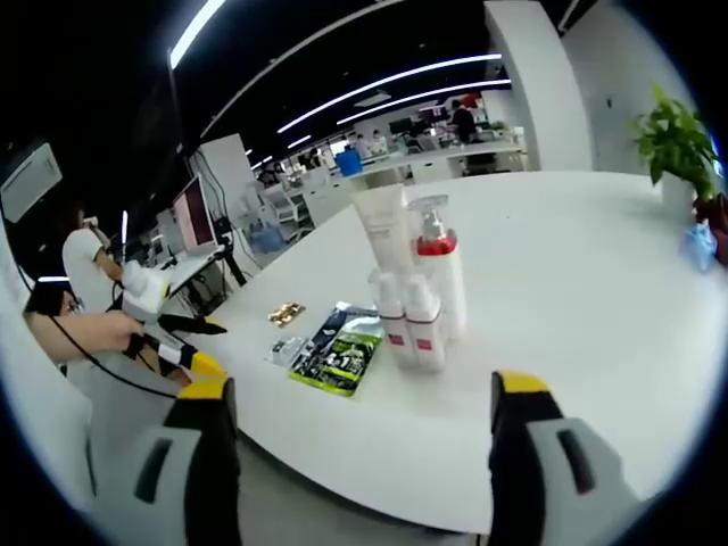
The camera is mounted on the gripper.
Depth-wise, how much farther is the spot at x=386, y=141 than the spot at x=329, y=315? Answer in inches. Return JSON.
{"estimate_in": 171.7}
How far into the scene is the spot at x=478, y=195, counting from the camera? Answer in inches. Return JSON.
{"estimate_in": 28.0}
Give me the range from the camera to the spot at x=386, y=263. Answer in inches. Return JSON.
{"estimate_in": 10.1}
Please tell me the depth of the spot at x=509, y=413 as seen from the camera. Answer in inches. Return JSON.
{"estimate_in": 2.6}
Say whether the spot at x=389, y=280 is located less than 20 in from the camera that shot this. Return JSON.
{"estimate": true}
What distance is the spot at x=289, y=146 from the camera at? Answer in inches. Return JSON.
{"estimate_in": 193.2}
